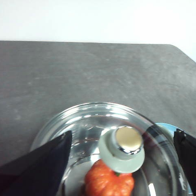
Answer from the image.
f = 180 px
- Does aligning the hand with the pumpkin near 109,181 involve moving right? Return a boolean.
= false
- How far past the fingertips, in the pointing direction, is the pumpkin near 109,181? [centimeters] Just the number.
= 10.0
